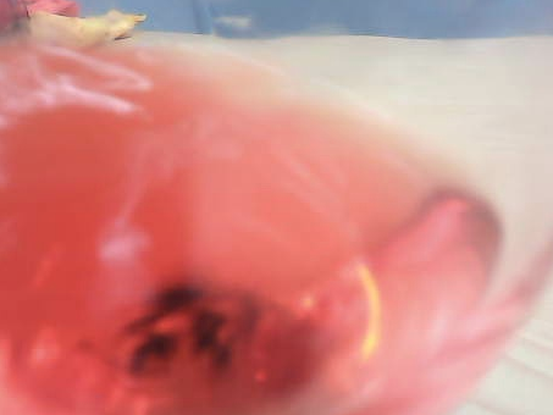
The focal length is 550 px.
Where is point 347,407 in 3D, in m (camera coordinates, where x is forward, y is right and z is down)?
(0.179, 0.023, 0.065)

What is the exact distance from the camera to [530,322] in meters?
0.215

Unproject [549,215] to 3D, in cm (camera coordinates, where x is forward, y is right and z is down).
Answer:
(26.9, 13.0, 0.4)

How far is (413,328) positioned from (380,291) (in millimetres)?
23

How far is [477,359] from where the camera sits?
196 mm

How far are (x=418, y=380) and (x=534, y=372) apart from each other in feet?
0.134

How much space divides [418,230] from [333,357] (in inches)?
3.70

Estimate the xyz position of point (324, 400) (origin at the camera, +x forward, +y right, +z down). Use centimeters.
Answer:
(18.0, 1.5, 6.3)

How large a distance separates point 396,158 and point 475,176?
0.161ft

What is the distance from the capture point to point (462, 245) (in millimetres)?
251

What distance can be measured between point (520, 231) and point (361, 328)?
10.3 centimetres

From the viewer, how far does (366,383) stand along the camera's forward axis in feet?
0.610

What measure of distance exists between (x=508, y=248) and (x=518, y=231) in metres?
0.016

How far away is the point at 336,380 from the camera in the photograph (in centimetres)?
18.7

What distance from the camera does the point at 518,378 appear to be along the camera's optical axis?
192 mm

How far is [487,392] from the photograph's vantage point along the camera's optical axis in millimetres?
189

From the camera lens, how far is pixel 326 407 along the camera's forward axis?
0.587 ft

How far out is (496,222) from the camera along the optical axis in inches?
10.62
